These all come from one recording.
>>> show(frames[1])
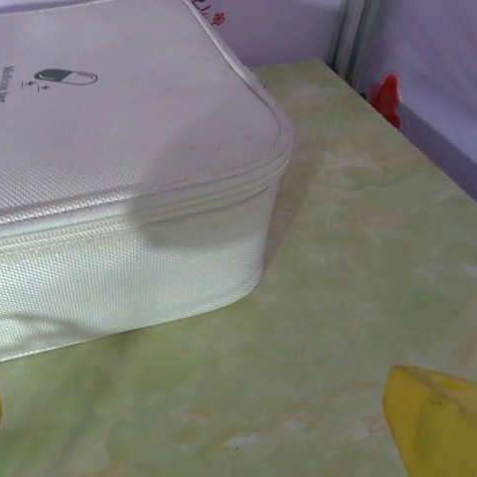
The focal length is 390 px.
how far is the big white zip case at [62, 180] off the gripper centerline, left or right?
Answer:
left 4.9 centimetres
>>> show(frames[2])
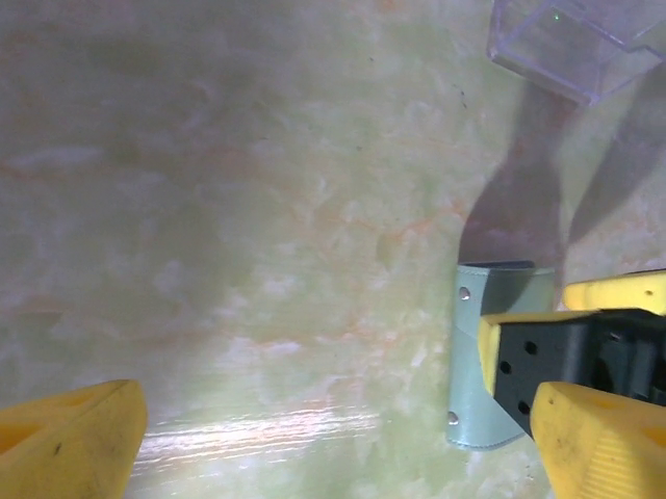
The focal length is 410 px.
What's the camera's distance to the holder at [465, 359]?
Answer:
23.2 centimetres
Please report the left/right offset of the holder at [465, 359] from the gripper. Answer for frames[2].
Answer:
right 7.2 centimetres
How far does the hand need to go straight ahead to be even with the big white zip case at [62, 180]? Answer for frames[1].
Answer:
7.7 centimetres
